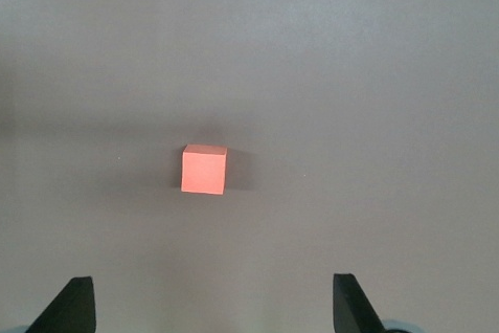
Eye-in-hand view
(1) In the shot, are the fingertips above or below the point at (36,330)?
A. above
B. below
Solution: A
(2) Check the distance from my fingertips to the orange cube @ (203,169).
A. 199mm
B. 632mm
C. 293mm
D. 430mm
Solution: D
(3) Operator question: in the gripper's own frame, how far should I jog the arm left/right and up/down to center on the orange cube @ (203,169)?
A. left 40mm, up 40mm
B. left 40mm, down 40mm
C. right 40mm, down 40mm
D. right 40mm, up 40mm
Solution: B
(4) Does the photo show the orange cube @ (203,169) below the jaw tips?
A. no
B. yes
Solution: A
